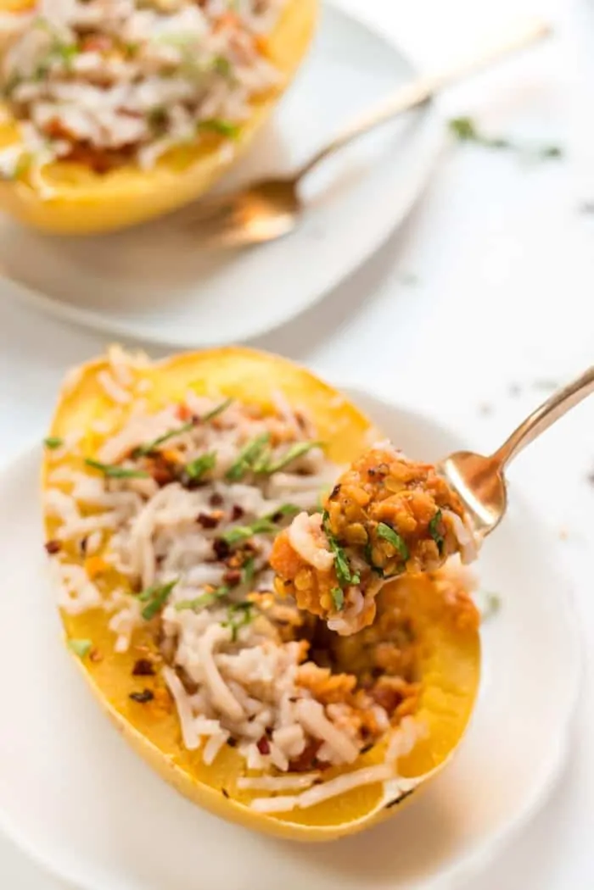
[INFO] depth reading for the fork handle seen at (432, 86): 72.0 cm
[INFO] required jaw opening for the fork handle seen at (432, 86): 0.8 cm
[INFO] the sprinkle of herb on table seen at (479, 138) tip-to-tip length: 4.9 cm
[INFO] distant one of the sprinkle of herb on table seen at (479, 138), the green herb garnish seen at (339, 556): the sprinkle of herb on table
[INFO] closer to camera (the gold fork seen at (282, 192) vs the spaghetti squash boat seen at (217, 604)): the spaghetti squash boat
